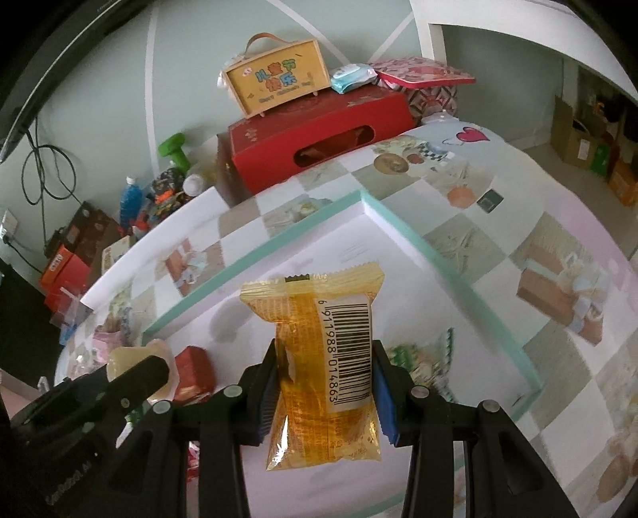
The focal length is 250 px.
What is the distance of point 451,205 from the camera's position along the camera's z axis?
21.7 cm

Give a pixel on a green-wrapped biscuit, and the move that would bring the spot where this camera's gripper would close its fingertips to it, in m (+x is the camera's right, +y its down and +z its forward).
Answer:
[423, 359], offset (0.062, 0.013, 0.010)

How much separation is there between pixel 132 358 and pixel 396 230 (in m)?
0.22

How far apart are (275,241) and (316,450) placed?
0.18m

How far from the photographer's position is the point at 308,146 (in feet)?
1.21

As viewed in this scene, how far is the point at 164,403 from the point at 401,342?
15.5 cm

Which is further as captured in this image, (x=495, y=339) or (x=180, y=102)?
(x=180, y=102)

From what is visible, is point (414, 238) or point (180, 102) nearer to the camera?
point (414, 238)

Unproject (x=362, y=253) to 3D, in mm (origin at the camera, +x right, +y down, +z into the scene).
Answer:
(36, -25, 223)

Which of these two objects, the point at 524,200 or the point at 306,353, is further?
the point at 524,200

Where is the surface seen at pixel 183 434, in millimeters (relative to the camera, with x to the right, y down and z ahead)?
(-47, 52, 61)

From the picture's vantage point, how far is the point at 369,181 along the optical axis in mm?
273

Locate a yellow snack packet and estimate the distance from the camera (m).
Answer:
[323,375], 0.096 m

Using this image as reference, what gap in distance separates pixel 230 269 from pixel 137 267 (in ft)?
0.88

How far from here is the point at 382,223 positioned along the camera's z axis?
0.23 m

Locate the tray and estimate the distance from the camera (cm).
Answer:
[447, 275], 16.6 cm

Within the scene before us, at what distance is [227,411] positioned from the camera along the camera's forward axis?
0.07 meters

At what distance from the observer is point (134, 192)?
1.473 ft

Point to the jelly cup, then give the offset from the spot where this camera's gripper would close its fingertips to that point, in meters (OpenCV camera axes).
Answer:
[128,355], offset (-0.116, 0.007, -0.023)

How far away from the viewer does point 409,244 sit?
0.20 meters

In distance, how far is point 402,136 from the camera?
309mm
